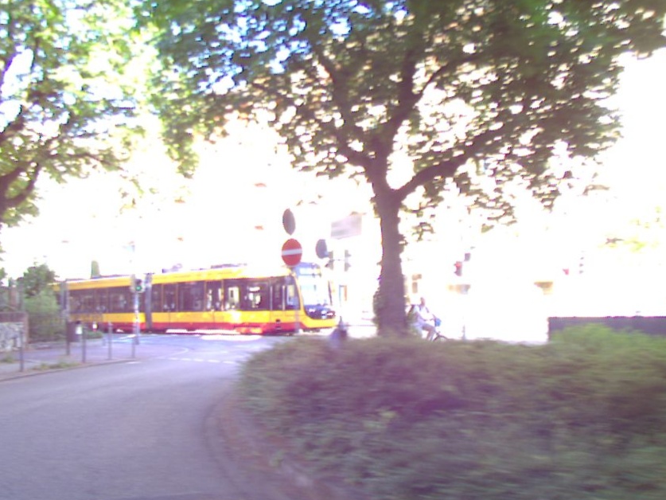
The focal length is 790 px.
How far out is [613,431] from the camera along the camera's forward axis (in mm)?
5384

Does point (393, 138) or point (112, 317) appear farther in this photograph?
point (112, 317)

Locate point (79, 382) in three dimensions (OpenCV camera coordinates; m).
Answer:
(-5.71, 2.89, 17.33)

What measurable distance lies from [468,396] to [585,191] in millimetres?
9927

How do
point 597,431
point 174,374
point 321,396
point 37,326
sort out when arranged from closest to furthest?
point 597,431 < point 321,396 < point 174,374 < point 37,326

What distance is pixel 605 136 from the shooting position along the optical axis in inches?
496

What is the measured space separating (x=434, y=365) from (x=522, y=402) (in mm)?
1332

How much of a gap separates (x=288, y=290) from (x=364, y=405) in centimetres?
3161

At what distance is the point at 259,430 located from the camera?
8266 mm

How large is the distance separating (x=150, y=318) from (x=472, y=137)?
104 ft

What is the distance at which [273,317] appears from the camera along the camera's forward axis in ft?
120

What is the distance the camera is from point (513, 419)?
20.3ft

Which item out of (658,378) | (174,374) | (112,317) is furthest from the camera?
(112,317)

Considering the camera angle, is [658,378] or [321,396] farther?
[321,396]

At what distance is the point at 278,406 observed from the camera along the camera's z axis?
26.3 feet

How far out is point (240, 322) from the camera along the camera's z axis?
125 feet

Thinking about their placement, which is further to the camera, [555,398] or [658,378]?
[555,398]

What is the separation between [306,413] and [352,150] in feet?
29.5

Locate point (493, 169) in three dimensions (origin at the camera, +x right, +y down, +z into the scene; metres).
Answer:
(2.80, -1.35, 14.31)

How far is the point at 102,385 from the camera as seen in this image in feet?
53.6

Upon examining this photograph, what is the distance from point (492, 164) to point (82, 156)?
48.3 ft

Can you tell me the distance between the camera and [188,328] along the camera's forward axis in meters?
41.3

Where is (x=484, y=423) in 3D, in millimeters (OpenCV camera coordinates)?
(1162, 1300, 6122)
